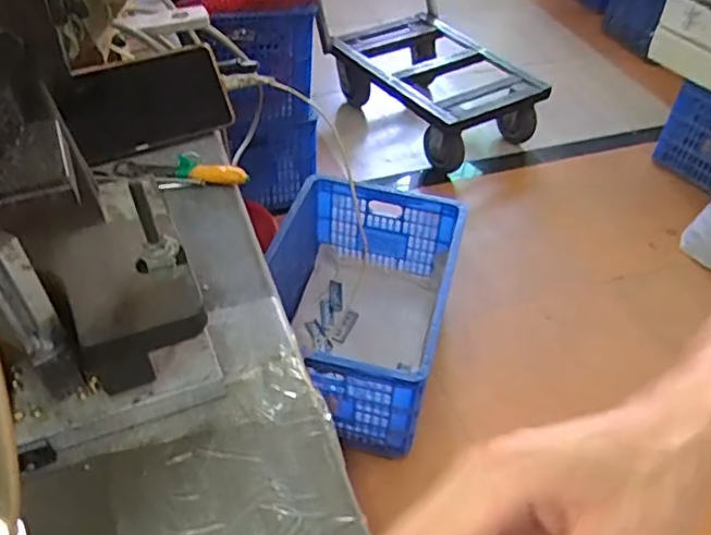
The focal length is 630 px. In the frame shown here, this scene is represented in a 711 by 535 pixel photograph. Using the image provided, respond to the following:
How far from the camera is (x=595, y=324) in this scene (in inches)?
65.01

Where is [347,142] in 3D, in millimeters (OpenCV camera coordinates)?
(-26, -442, 2278)

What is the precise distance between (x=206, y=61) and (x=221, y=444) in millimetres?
378

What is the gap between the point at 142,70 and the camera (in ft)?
1.96

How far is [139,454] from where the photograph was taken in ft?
1.21

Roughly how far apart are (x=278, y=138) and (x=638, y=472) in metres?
1.55

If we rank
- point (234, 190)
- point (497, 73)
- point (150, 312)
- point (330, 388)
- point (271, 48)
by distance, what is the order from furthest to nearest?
point (497, 73), point (271, 48), point (330, 388), point (234, 190), point (150, 312)

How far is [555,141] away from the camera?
7.285 ft

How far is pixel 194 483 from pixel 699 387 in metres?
0.27

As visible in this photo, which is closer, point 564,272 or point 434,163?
point 564,272

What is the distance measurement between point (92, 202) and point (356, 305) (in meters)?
1.18

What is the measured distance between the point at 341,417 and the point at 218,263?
762mm

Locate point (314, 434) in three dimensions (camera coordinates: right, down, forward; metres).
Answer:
(-0.025, 0.101, 0.378)

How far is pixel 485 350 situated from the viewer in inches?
65.33

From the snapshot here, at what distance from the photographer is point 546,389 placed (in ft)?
5.60

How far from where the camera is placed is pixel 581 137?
2279mm

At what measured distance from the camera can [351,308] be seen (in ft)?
5.07

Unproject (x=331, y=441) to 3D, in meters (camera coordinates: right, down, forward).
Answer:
(-0.014, 0.106, 0.379)

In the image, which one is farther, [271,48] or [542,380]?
[542,380]

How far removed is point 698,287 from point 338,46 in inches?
52.04

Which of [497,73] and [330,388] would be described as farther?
[497,73]

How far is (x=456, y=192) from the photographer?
6.245ft

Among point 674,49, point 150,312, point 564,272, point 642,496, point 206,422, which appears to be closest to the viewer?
point 642,496
